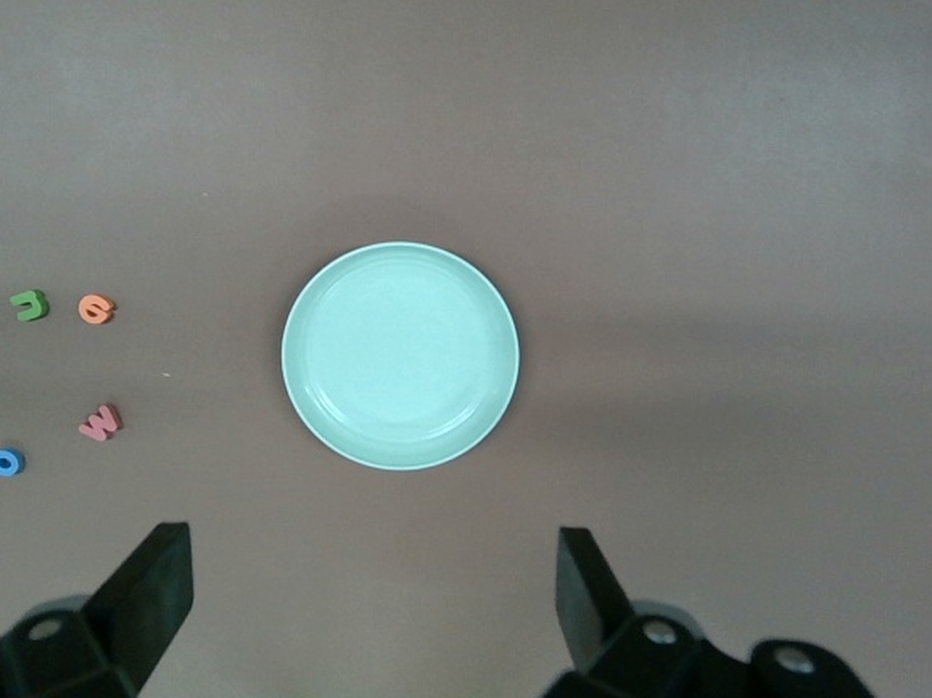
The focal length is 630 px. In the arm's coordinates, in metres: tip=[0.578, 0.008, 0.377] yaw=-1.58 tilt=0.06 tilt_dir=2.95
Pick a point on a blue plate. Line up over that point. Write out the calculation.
Blue plate: pixel (401, 353)
Where the gripper would land: (408, 307)
Gap right in the image ≈ -0.008 m
Gap up in the image ≈ -0.041 m
Image right, in the arm's axes = (cos(yaw), sin(yaw)) = (cos(-1.58), sin(-1.58)) = (-0.009, -1.000)
Image up, in the arm's axes = (-sin(yaw), cos(yaw)) = (1.000, -0.009)
Move = gap right * image right + gap up * image up = -0.008 * (-0.009, -1.000) + (-0.041) * (1.000, -0.009) = (-0.041, 0.008) m
Goal = tip + move = (0.578, 0.008) + (-0.041, 0.008) = (0.537, 0.016) m
Distance to move = sqrt((-0.041)^2 + 0.008^2) = 0.042 m
Lined up before moving (within 0.02 m)? 0.042 >= 0.02, so no
